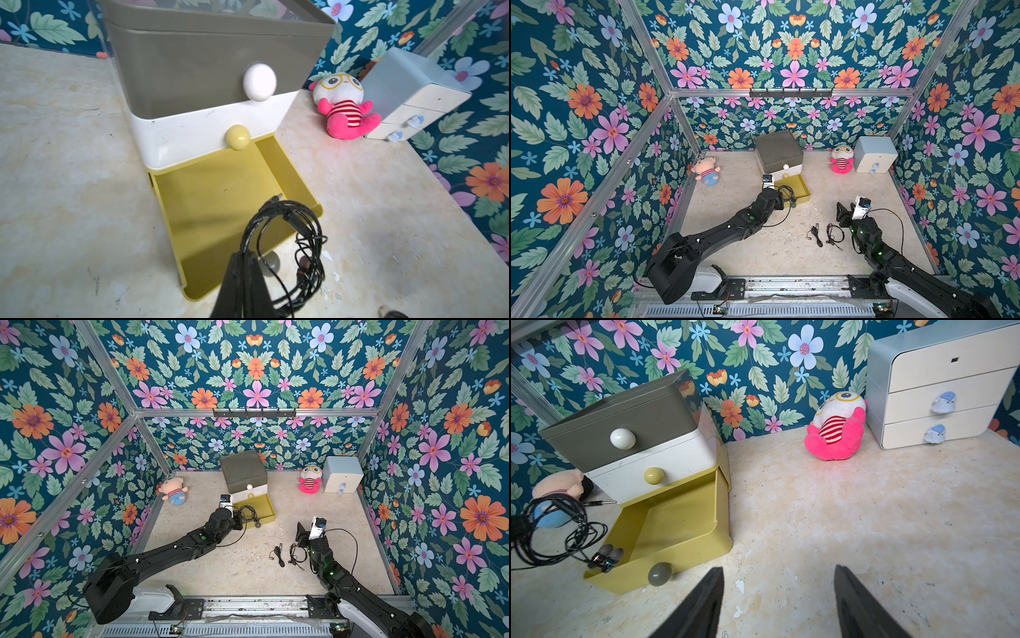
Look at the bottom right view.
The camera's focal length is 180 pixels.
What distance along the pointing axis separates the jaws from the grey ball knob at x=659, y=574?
10.1 cm
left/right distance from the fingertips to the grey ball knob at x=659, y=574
left 16.1 cm
